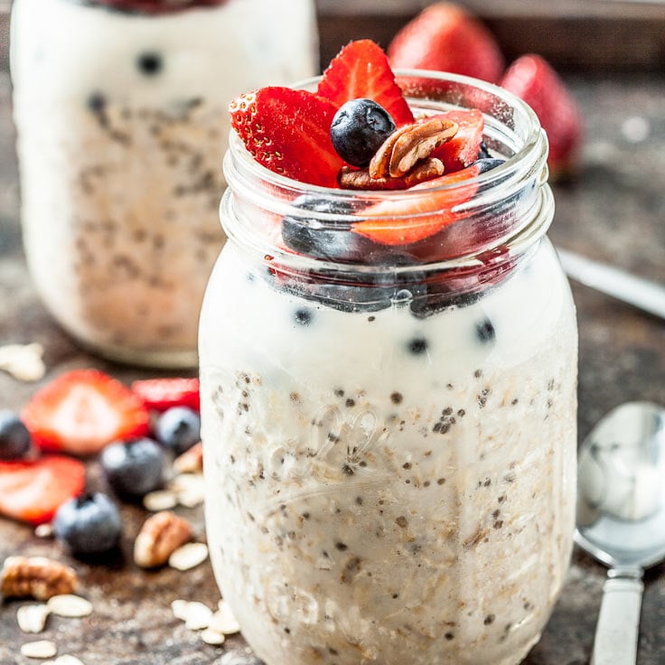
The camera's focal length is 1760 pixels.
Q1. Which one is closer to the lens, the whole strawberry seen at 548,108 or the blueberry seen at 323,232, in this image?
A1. blueberry

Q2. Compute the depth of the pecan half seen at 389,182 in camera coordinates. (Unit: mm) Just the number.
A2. 347

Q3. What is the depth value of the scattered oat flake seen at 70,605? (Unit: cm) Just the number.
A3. 42.2

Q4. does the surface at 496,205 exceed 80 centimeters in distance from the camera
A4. No.

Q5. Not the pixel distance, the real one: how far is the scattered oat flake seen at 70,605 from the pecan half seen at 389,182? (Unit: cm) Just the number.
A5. 14.2

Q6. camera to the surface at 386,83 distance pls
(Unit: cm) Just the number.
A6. 36.6

